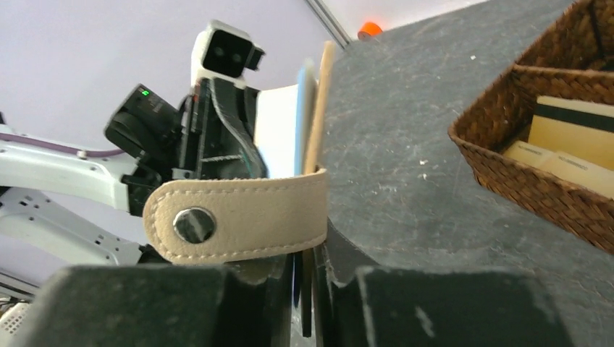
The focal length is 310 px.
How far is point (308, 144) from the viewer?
96 millimetres

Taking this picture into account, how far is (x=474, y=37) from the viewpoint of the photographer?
19.93 inches

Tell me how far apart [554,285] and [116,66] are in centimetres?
84.8

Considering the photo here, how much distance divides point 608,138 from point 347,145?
36.2 centimetres

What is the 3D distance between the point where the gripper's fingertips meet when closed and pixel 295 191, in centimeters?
6.7

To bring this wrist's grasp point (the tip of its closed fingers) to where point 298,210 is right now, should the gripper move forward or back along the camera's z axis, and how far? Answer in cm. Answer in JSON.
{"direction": "back", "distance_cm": 6.5}

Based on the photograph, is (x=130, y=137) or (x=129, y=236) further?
(x=129, y=236)

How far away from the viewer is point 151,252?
52.7cm

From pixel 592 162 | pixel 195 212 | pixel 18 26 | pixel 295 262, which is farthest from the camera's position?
pixel 18 26

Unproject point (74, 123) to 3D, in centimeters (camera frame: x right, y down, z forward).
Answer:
(-51.5, -11.5, 69.1)

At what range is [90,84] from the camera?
691mm

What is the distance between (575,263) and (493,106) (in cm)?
15.7

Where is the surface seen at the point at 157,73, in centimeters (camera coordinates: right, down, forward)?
(-35.6, -24.4, 74.8)

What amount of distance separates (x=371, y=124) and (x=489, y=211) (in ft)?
0.930

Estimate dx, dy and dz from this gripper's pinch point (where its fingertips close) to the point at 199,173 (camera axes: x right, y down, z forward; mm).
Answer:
(-89, -18, 118)

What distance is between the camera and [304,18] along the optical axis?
89.4cm

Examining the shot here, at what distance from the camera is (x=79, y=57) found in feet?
2.207

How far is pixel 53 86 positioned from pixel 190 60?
291 millimetres

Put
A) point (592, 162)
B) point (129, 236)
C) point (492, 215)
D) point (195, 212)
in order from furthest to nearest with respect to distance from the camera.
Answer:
point (129, 236) → point (492, 215) → point (592, 162) → point (195, 212)

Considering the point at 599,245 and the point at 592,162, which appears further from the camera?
the point at 592,162

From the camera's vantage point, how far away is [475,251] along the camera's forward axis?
297 millimetres

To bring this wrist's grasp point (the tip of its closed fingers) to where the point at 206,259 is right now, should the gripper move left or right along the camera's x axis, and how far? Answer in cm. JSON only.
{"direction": "left", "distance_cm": 2.4}

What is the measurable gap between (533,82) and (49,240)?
2.014 feet

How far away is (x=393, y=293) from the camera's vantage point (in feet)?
0.107

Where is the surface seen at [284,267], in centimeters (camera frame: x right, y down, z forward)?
(-0.6, 2.5, 8.4)

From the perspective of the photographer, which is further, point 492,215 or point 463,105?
point 463,105

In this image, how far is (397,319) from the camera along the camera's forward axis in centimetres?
3.1
